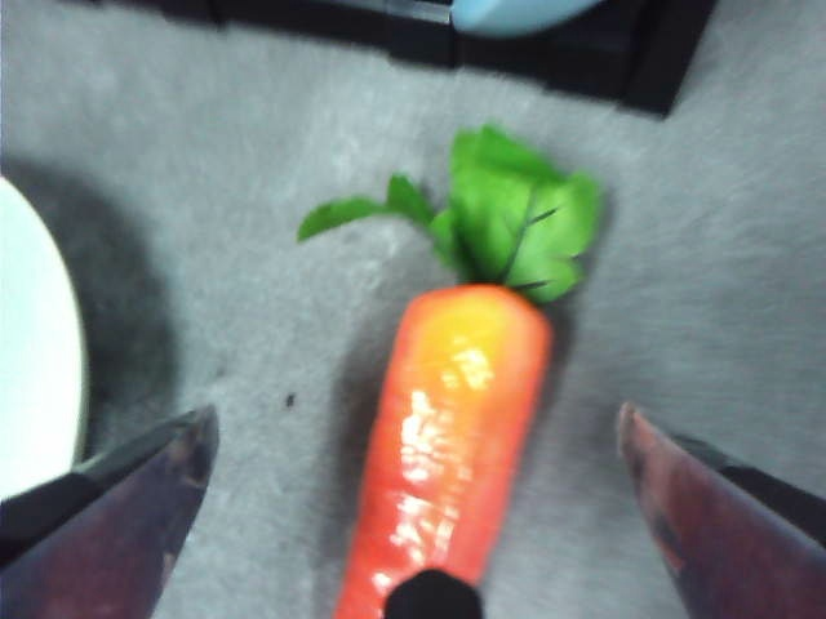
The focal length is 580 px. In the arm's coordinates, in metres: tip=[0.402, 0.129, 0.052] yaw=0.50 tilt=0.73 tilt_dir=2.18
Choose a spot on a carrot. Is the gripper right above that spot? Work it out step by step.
Carrot: pixel (453, 437)
Where the gripper would land: (423, 420)
Gap right in the image: about 0.007 m
Gap up in the image: about -0.004 m
Image right, in the arm's axes = (cos(yaw), sin(yaw)) = (cos(0.50), sin(0.50)) = (0.878, 0.479)
Image up, in the arm's axes = (-sin(yaw), cos(yaw)) = (-0.479, 0.878)
Move = gap right * image right + gap up * image up = 0.007 * (0.878, 0.479) + (-0.004) * (-0.479, 0.878) = (0.008, 0.000) m
Target = tip + move = (0.402, 0.129) + (0.008, 0.000) = (0.410, 0.129) m
Length of the move = sqrt(0.008^2 + 0.000^2) = 0.008 m
Lined up (within 0.02 m)? 0.008 < 0.02, so yes
